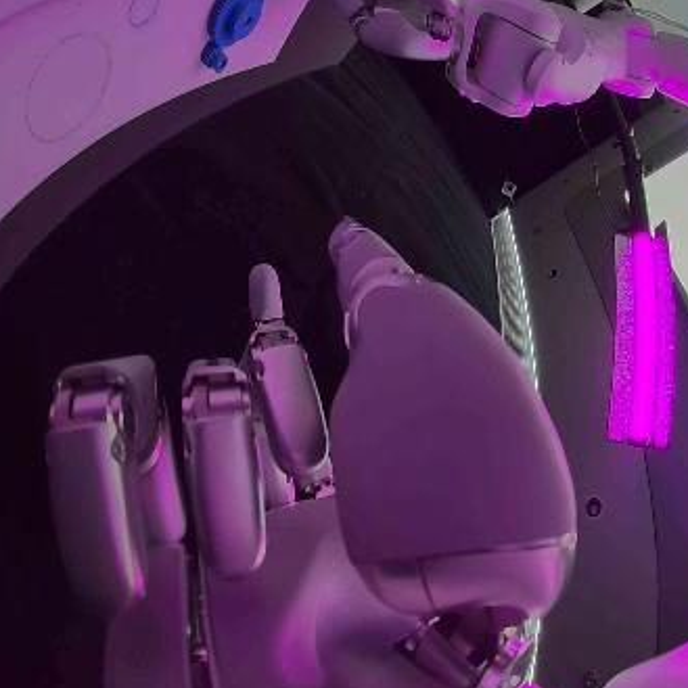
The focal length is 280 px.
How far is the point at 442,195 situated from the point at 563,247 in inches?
39.53

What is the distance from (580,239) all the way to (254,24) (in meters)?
2.33

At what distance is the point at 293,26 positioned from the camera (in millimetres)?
298

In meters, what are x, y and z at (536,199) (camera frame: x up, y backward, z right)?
(1.109, -2.241, 1.877)

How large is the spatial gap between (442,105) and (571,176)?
4.448ft

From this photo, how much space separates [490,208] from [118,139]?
3248mm

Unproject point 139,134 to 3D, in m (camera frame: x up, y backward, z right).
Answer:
(0.167, -0.209, -0.206)

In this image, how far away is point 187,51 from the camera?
0.553 feet

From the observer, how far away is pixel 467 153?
2460 millimetres

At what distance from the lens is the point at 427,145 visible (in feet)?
6.63

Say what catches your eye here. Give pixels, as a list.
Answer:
- board (38, 63)

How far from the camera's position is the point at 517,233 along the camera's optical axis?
2295mm

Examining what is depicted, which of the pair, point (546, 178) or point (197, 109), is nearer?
point (197, 109)

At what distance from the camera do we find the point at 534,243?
2029mm

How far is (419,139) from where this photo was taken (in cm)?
194.2

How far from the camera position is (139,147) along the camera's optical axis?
221 millimetres

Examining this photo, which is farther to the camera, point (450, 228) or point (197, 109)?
point (450, 228)
